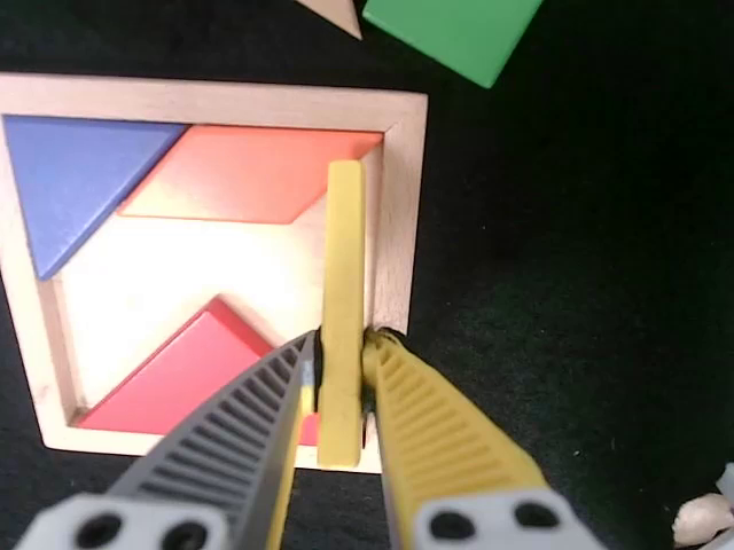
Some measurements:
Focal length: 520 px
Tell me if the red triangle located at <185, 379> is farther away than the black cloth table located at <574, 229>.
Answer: Yes
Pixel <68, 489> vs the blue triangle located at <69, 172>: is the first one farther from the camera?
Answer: Yes
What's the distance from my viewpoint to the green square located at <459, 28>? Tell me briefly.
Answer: Looks like 4.7 inches.
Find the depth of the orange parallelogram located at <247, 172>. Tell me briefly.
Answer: That's 5.5 inches.
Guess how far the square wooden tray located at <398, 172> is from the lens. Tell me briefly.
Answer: The square wooden tray located at <398, 172> sits about 5.3 inches away.
